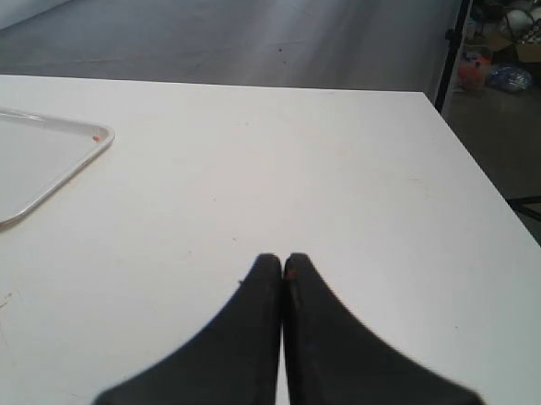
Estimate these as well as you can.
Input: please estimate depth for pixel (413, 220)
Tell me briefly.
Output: Approximately 43.8 cm.
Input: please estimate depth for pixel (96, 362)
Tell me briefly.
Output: Approximately 29.8 cm.
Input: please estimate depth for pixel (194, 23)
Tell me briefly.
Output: Approximately 115.4 cm.
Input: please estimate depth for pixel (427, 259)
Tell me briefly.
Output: Approximately 39.4 cm.
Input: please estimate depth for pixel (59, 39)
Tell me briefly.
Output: Approximately 114.2 cm.
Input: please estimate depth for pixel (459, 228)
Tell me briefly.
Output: Approximately 43.1 cm.
